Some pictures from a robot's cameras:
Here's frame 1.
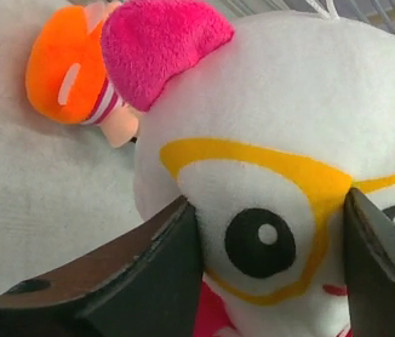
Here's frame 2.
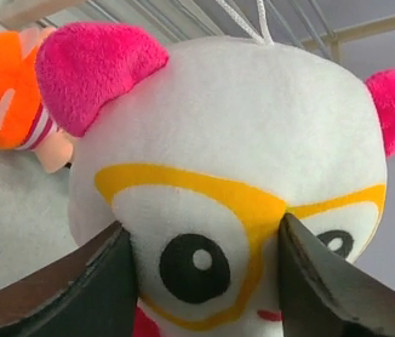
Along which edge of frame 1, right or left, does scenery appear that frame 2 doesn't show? left
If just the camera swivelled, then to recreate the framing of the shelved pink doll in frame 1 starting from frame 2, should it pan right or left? left
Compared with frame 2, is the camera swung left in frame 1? yes
